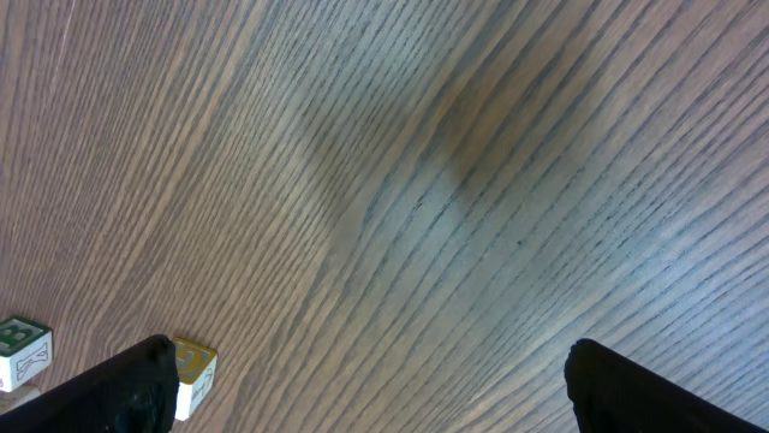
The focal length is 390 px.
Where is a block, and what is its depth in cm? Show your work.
Position in the image: (25, 336)
Edges: (26, 320), (26, 380)
Apparent span = 380 - 320 = 60 px
Real span ≈ 3.9 cm
Distance = focal length × real span / apparent span = 390 × 3.9 / 60 = 25.4 cm
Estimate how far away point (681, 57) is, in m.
0.156
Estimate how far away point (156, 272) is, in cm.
23.6
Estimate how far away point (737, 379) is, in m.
0.201
